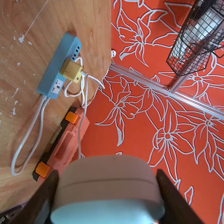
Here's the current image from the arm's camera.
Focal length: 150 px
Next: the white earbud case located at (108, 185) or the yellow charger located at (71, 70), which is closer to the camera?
white earbud case
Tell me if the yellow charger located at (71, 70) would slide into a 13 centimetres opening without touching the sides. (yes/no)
Yes
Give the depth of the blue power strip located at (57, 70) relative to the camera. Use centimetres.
35.5
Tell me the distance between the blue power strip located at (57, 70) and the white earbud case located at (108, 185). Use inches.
12.8
